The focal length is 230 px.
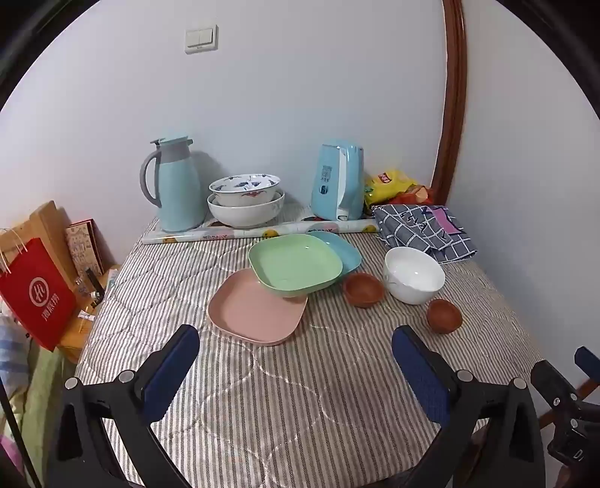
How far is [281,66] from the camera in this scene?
1.507 ft

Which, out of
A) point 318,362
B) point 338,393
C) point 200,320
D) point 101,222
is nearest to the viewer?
point 338,393

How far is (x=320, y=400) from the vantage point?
25.1 centimetres

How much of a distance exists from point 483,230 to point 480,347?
17.85 inches

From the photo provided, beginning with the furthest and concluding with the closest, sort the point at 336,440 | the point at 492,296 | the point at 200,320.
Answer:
the point at 492,296
the point at 200,320
the point at 336,440

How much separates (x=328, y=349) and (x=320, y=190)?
0.40 m

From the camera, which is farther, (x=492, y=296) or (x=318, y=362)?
(x=492, y=296)

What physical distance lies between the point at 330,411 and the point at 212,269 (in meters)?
0.34

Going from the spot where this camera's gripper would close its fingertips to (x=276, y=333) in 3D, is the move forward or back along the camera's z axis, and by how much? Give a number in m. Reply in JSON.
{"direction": "forward", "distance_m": 0.196}

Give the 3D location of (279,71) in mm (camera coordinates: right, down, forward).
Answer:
(-46, -513, 466)

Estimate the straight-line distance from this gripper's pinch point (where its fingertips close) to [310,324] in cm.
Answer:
22.9

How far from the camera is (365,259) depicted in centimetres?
48.5

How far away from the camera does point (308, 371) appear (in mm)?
284

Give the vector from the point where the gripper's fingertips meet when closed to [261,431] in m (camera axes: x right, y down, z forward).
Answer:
(-0.041, 0.165, 0.085)

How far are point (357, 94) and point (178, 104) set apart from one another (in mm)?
514

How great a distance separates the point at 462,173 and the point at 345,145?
1.608ft

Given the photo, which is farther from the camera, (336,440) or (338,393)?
(338,393)

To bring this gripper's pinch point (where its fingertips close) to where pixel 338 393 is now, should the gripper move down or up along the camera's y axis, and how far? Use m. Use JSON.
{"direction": "down", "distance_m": 0.136}

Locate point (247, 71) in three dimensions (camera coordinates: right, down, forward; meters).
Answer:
(-0.130, -0.507, 0.455)

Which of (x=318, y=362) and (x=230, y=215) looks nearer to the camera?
(x=318, y=362)

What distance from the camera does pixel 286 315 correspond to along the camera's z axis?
353mm

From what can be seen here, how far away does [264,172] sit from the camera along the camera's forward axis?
63.6 centimetres

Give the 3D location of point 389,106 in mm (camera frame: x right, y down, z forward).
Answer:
(292, -481, 557)

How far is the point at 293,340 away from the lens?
1.050 feet

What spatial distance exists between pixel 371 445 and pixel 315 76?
2.581ft

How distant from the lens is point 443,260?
1.604 feet

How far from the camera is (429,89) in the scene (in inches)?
20.39
